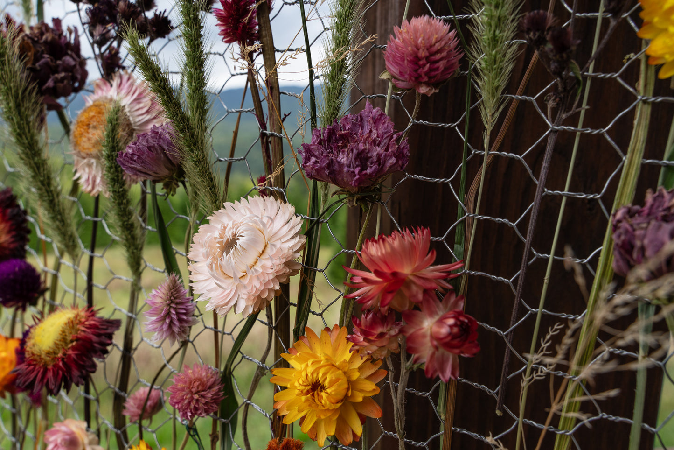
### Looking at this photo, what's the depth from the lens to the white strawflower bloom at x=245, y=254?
~219 millimetres

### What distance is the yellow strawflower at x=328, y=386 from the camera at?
~197 millimetres

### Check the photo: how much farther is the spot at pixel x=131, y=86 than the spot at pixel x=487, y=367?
~50 millimetres

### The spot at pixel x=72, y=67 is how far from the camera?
~321 millimetres

